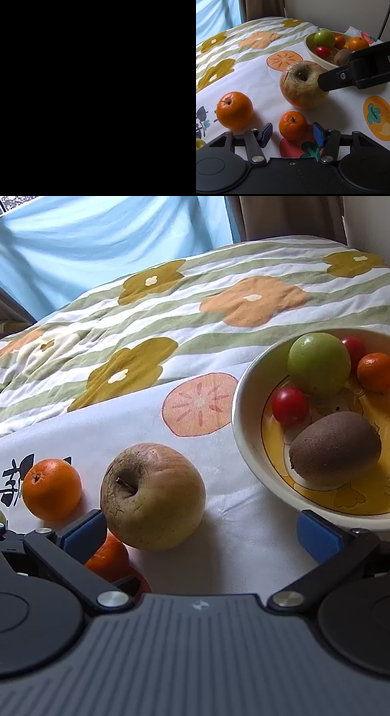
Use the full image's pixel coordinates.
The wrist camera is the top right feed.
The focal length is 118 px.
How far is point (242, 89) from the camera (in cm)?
21.4
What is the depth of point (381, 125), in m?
0.163
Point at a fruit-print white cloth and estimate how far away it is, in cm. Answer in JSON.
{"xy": [349, 102], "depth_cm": 19.4}
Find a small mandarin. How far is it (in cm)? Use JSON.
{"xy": [292, 128], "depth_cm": 13.4}
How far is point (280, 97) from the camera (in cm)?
20.2
